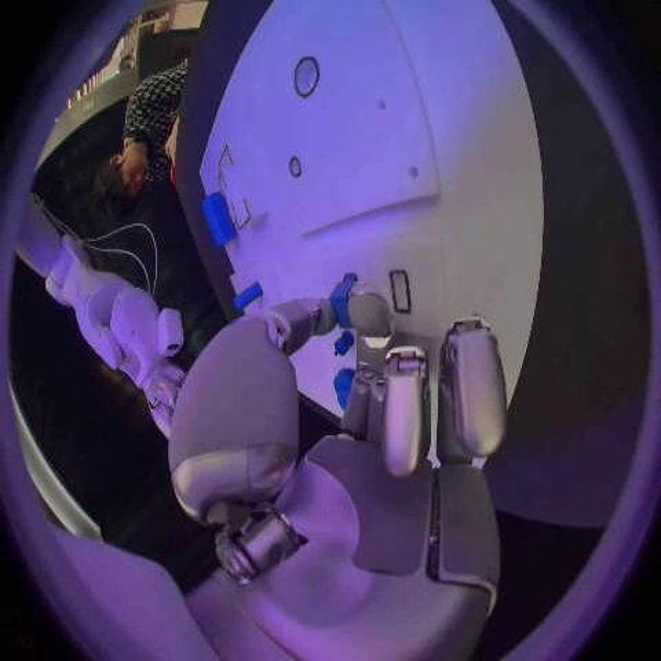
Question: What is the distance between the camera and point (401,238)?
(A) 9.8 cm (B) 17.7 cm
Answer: (A)

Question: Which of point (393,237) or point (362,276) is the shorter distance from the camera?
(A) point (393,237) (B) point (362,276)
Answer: (A)

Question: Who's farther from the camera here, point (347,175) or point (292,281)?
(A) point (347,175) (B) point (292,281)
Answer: (B)

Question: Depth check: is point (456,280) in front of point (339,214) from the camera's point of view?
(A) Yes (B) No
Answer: (A)

